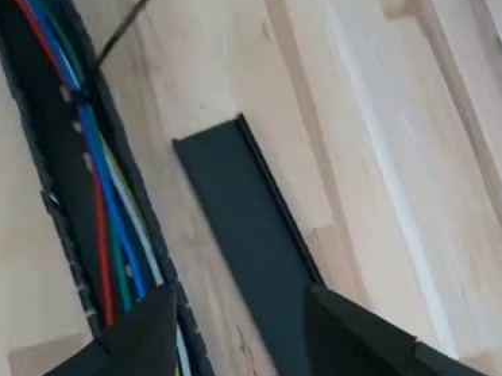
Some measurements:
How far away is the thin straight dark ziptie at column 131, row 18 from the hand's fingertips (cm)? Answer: Around 26.9 cm.
